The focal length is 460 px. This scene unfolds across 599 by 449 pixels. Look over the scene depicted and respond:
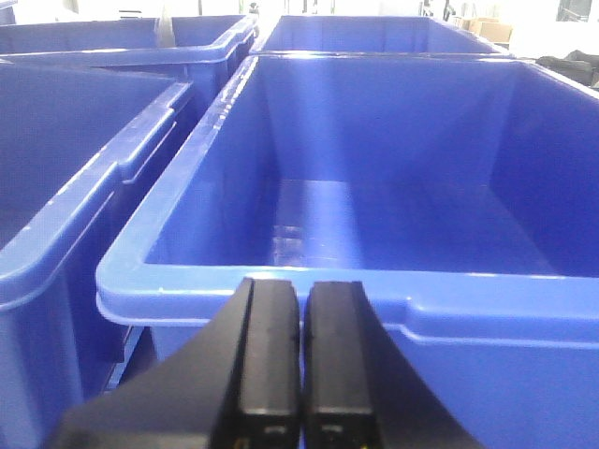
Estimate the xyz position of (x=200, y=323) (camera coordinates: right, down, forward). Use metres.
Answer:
(-0.031, 0.042, 0.162)

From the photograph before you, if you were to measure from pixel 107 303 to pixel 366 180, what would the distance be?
0.50 metres

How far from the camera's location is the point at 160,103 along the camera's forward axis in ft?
1.27

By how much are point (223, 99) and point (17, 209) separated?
29.7 cm

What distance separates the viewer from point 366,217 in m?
0.55

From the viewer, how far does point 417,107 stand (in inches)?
23.00

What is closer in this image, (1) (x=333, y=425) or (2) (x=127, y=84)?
(1) (x=333, y=425)

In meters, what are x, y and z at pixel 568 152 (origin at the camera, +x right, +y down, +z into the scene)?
(0.270, -0.049, 0.447)

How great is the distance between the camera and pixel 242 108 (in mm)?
424

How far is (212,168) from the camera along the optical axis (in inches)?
11.75

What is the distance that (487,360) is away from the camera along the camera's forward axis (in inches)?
6.63

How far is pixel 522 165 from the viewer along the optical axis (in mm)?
531

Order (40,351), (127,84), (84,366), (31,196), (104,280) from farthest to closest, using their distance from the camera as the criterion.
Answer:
(31,196), (127,84), (84,366), (40,351), (104,280)

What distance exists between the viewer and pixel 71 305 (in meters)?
0.23

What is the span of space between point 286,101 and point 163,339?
45.8cm

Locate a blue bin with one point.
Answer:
[309,282]

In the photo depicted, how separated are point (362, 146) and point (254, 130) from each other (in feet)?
0.59
